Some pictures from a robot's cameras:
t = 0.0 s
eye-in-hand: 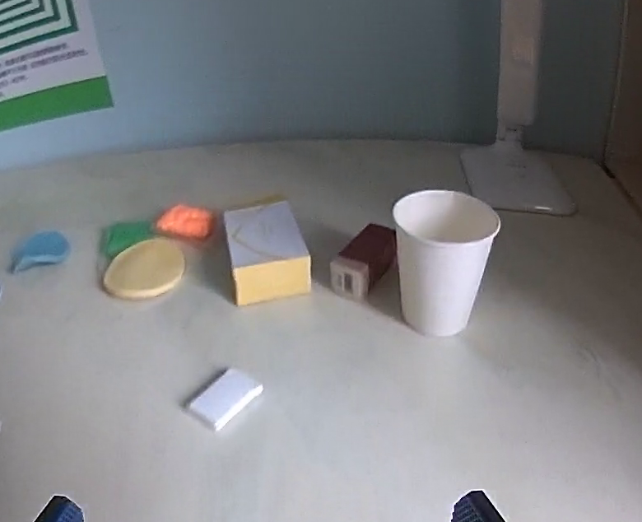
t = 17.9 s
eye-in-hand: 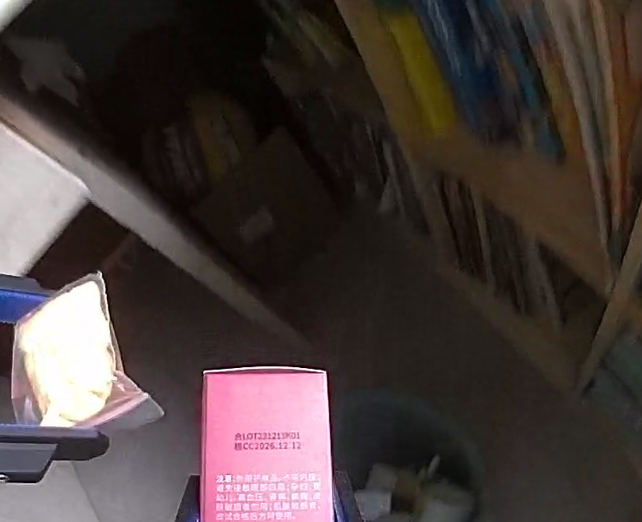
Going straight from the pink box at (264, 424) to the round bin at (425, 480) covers 61.9 cm.
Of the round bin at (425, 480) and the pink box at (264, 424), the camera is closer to the pink box.
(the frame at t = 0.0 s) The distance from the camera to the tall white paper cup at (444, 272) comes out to 31.4 cm.
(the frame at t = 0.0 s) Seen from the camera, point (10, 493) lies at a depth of 25.2 cm.
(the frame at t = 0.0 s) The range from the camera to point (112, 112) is 67.1 cm.
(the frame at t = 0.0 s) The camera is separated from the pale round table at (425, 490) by 25.4 cm.
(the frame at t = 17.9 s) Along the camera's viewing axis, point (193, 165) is 69.4 cm out.
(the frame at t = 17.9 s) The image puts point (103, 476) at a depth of 89.0 cm.
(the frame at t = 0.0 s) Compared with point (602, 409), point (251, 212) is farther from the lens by 15.0 cm.
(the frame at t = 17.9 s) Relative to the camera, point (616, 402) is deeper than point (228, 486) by 45.3 cm.
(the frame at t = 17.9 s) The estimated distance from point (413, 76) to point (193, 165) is 35.6 cm.
